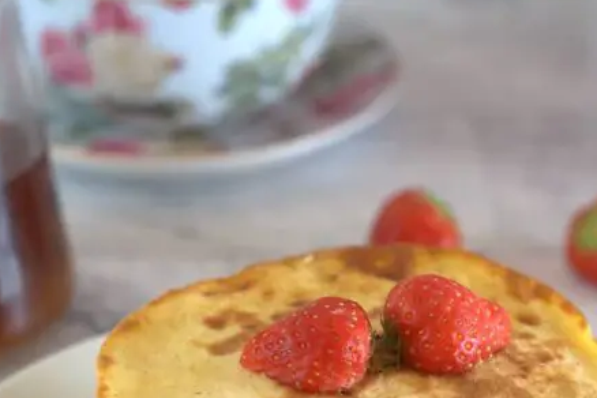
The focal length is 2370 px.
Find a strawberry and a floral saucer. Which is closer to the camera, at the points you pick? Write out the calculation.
Strawberry: pixel (314, 346), depth ≈ 62.5 cm
Floral saucer: pixel (241, 135), depth ≈ 89.2 cm
Comparison: 62.5 < 89.2
Answer: strawberry
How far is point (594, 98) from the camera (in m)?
0.977
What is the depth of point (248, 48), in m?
0.860
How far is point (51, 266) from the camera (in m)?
0.775
